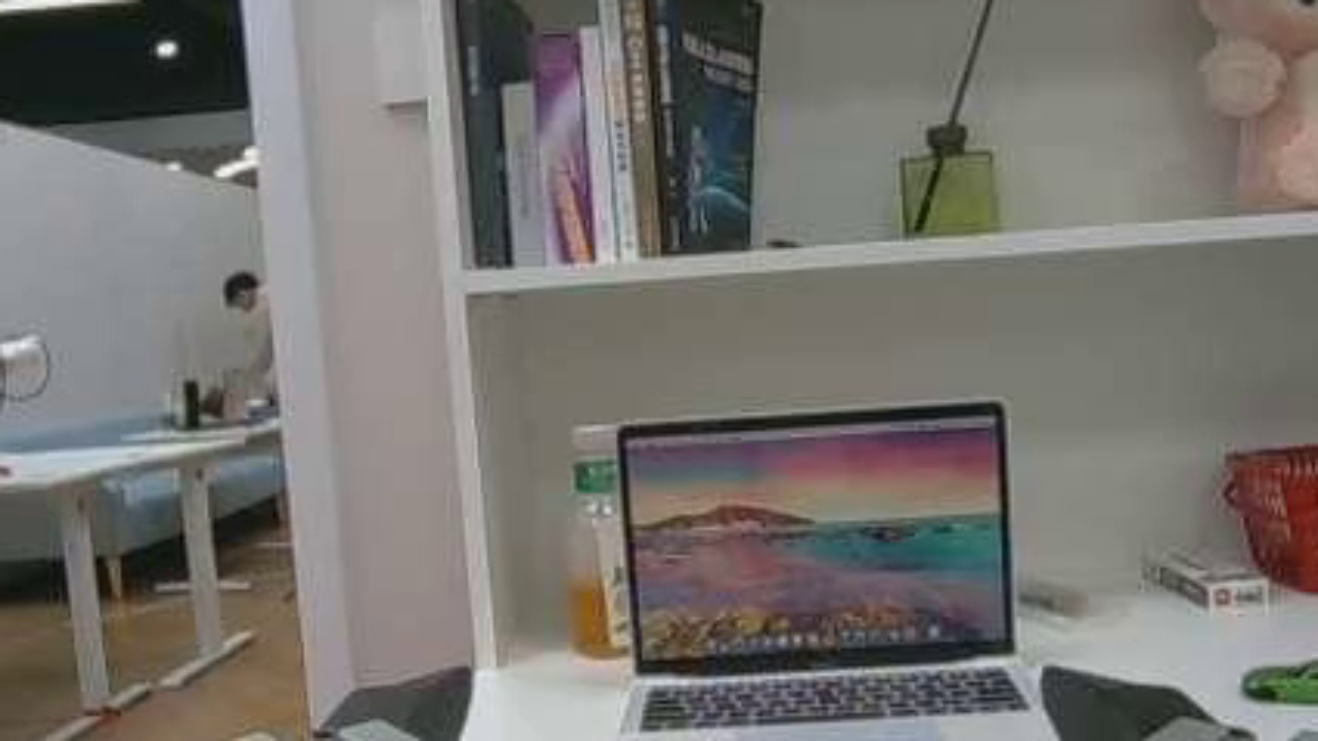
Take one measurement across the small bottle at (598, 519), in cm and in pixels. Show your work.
Physical span ≈ 19.7 cm
Endpoints: (598, 426), (598, 655)
Apparent span = 655 − 426 = 229 px
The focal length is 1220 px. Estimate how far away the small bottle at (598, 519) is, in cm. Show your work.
Depth = focal length × physical span ÷ apparent span = 1220 × 19.7 ÷ 229 = 105.0 cm
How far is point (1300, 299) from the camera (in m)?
1.210
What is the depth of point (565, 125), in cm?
105.0
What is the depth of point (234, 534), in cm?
608.2
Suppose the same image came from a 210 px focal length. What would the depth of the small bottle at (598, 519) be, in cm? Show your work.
Depth = focal length × physical span ÷ apparent span = 210 × 19.7 ÷ 229 = 18.1 cm
